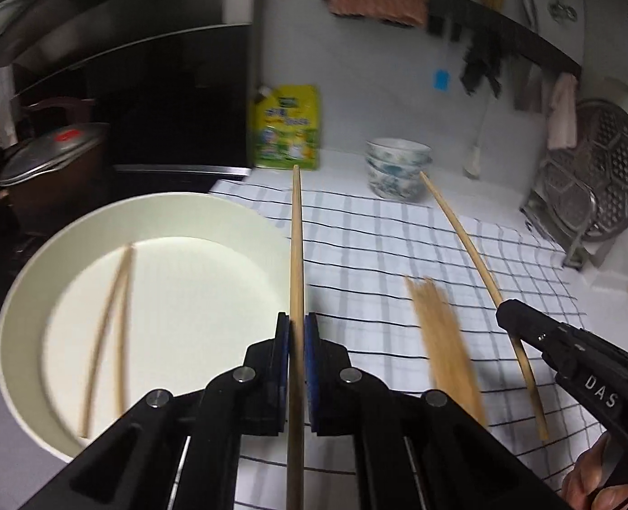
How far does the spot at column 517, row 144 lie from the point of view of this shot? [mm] roughly 476 mm
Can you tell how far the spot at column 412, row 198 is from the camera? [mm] roughly 507 mm
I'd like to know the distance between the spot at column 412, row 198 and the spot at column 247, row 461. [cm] roughly 50 cm
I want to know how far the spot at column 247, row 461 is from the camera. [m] roughly 0.16 m
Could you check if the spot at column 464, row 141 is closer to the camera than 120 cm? yes
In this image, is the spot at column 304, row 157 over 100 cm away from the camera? no
